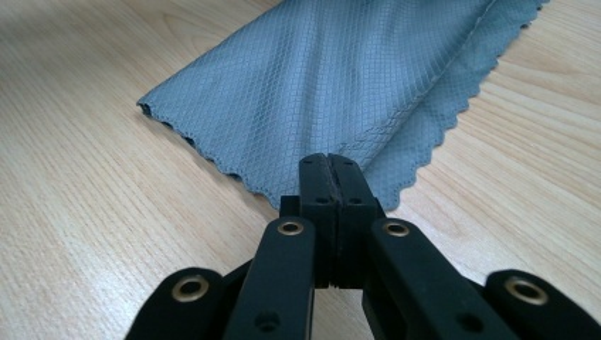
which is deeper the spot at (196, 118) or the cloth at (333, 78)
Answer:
That would be the cloth at (333, 78).
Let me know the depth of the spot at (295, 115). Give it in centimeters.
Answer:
13.1 cm or so.
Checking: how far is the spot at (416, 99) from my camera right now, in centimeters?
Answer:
It's roughly 14.6 cm from the lens.
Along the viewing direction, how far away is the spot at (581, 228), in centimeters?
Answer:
Close to 11.8 cm.
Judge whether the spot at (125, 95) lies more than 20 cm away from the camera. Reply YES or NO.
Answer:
NO.
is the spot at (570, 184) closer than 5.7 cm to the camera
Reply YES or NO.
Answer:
NO.
